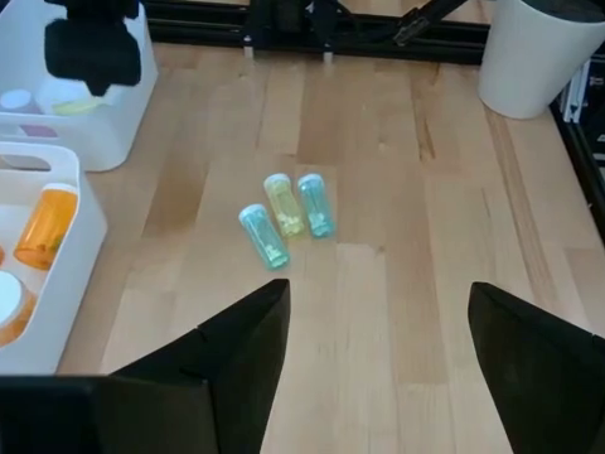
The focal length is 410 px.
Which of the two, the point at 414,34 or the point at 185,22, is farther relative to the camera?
the point at 185,22

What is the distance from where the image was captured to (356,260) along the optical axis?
390 millimetres

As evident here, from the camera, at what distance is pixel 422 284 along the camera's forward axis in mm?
375

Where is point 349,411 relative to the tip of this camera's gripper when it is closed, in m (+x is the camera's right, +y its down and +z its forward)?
(0.016, 0.125, 0.209)

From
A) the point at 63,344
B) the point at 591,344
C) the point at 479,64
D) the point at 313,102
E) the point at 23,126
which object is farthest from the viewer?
the point at 479,64

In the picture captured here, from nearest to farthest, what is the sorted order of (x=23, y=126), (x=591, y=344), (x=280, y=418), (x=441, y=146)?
(x=591, y=344)
(x=280, y=418)
(x=23, y=126)
(x=441, y=146)

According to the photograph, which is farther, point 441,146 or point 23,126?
point 441,146

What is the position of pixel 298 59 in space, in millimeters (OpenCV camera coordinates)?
(-5, -228, 561)

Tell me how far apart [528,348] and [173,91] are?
1.732 feet

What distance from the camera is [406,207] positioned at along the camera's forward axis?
424 mm

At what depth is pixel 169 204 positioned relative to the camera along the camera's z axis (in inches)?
16.82

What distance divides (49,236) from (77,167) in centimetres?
6.3

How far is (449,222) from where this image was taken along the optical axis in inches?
16.30

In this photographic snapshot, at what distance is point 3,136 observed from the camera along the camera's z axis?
1.322 feet

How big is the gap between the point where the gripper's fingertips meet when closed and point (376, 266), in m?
0.284

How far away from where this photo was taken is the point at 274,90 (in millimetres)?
525

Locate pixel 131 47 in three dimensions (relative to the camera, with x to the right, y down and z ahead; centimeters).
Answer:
(-13.2, -14.0, 33.2)

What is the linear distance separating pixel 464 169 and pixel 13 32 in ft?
1.694

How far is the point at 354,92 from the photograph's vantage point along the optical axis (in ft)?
1.721

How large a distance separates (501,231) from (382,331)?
172 mm

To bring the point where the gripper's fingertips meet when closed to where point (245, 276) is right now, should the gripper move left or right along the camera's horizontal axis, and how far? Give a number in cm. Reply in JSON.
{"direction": "left", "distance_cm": 7.3}

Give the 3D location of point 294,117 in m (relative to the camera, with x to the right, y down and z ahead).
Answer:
(-0.009, -0.131, 0.498)

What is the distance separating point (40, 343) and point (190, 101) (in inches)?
12.41

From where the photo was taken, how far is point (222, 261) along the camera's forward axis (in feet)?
1.283

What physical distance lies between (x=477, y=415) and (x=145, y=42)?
0.510 metres

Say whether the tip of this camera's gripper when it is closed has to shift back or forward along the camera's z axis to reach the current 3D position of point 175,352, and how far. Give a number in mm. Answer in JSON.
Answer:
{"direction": "back", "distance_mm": 38}

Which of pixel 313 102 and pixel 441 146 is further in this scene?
pixel 313 102
